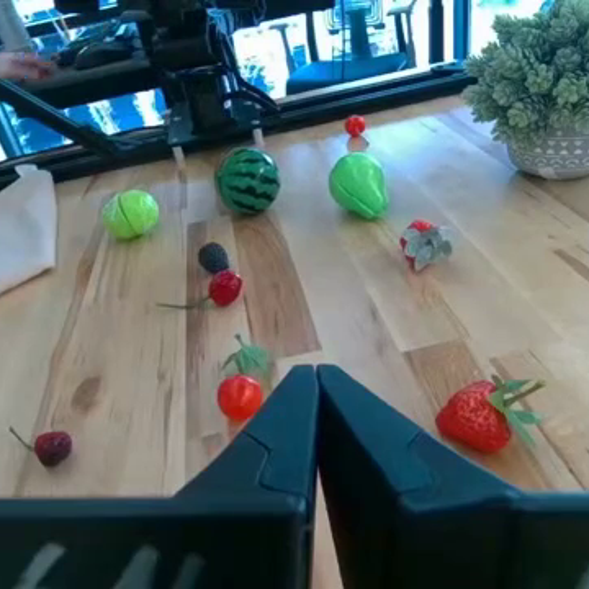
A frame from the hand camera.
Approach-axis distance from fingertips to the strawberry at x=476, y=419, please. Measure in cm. Roughly 11.3 centimeters
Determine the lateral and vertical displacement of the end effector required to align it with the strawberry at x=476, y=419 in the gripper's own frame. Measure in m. Right by 0.084 meters and down by 0.083 meters
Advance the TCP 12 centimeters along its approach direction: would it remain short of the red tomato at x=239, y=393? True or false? True
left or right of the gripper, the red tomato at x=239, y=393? Left
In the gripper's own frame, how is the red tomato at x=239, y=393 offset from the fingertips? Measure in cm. Left by 2.8 centimeters, down by 9.6 centimeters and forward by 15.7 centimeters
